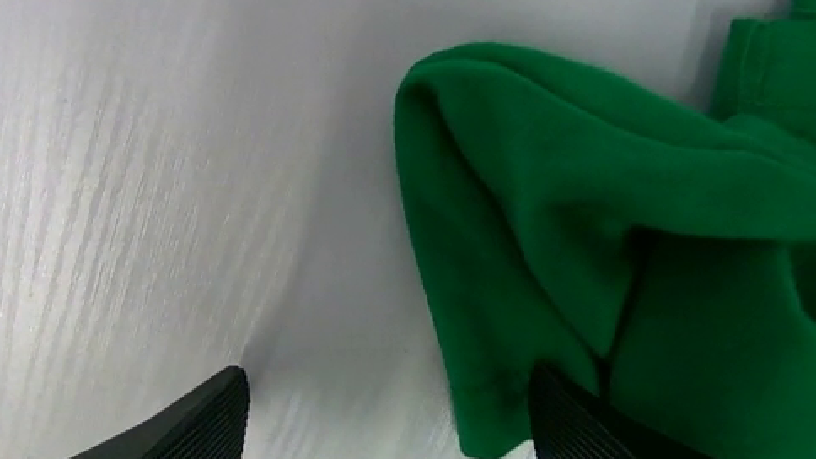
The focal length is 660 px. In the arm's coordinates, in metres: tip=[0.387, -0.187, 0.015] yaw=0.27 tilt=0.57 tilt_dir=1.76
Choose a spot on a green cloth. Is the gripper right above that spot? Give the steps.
Green cloth: at (727, 270)
Where the gripper would land: (386, 387)
Error right in the image ≈ 0.057 m
Error up in the image ≈ 0.035 m
Image right, in the arm's axes = (cos(yaw), sin(yaw)) = (cos(0.27), sin(0.27)) = (0.964, 0.267)
Image up, in the arm's axes = (-sin(yaw), cos(yaw)) = (-0.267, 0.964)
Move = error right * image right + error up * image up = 0.057 * (0.964, 0.267) + 0.035 * (-0.267, 0.964) = (0.046, 0.049) m
New position = tip + move = (0.387, -0.187) + (0.046, 0.049) = (0.433, -0.138) m
Length of the move = sqrt(0.046^2 + 0.049^2) = 0.067 m
Lined up (within 0.02 m)? 0.067 >= 0.02, so no
